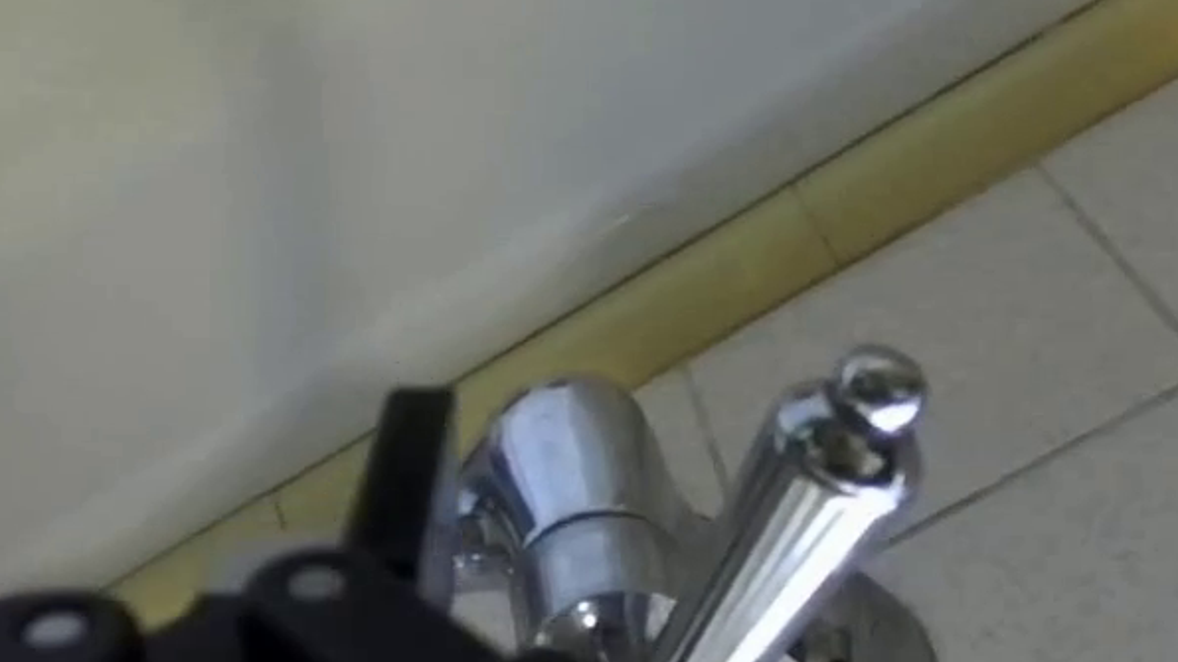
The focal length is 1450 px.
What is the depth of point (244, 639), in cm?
11.3
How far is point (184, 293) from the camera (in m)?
0.480
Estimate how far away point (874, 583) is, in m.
0.309
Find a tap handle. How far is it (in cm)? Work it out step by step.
Position in the image: (825, 485)
Edge pixels: (732, 487), (843, 578)
Size in pixels = sqrt((843 - 732)^2 + (578 - 487)^2) = 144 px
Real size: about 1.8 cm
Depth = focal length * real size / size in pixels = 1450 * 1.8 / 144 = 18.1 cm
